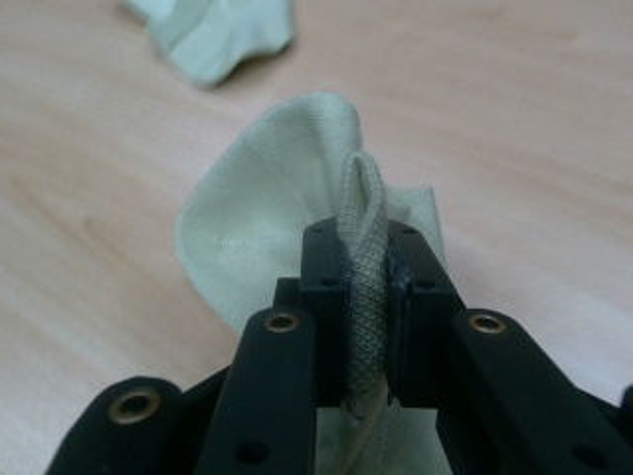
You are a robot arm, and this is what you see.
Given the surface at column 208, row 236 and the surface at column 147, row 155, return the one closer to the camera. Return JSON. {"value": "surface at column 208, row 236"}
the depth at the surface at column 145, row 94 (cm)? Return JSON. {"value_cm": 22.9}
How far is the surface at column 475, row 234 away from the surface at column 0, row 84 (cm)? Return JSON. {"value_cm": 26.4}
